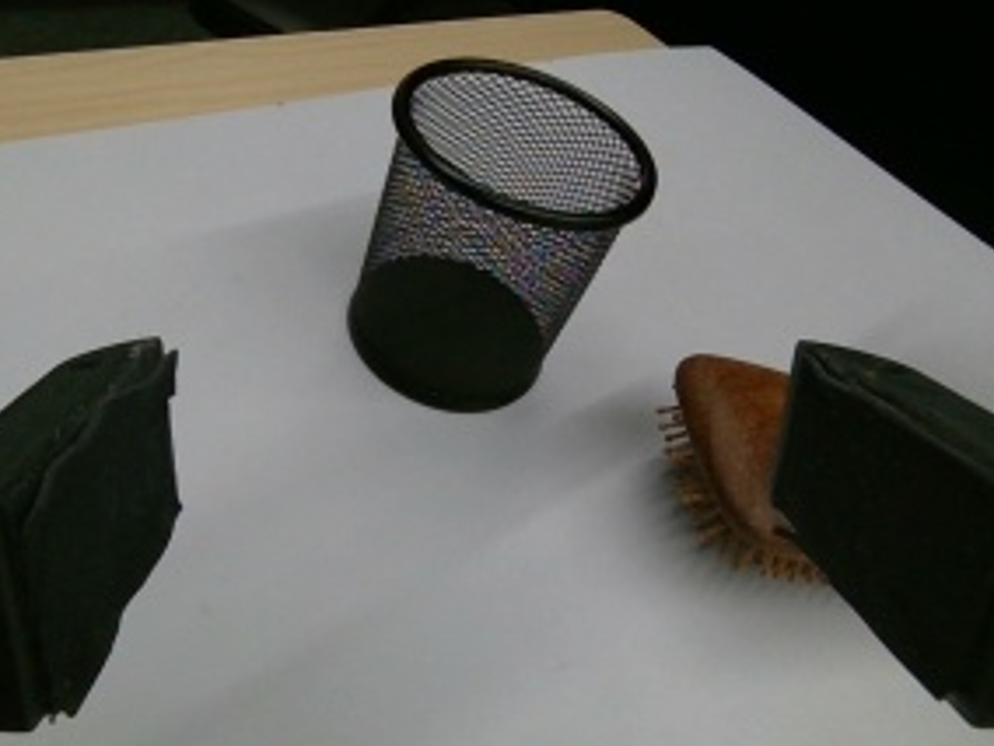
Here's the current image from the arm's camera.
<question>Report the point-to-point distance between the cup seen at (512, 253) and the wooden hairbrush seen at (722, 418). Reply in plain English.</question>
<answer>I'd say 10.2 centimeters.</answer>
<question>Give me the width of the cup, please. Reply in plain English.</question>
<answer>Probably around 7.7 centimeters.</answer>
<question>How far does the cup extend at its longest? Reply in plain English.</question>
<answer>12.8 centimeters or so.</answer>
